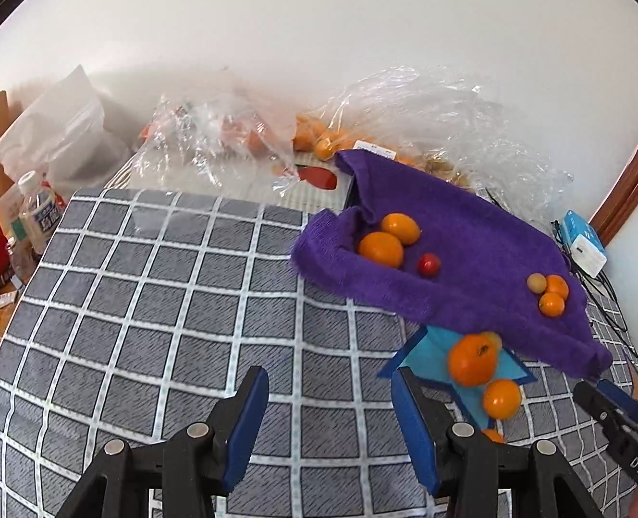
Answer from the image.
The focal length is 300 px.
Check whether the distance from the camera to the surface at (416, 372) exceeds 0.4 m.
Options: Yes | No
No
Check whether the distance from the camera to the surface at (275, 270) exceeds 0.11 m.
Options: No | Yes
Yes
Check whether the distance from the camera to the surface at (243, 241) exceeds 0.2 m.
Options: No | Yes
Yes
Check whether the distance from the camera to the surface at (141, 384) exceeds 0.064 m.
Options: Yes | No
Yes
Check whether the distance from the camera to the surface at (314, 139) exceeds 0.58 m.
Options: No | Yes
No
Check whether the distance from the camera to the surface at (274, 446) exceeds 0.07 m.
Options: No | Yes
Yes
